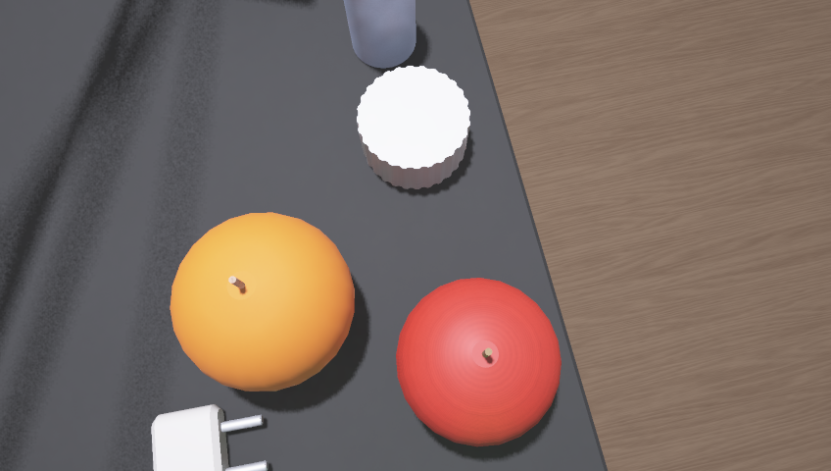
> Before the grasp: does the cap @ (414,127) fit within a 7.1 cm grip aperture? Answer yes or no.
Yes.
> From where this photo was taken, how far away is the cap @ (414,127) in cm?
26.4 cm.
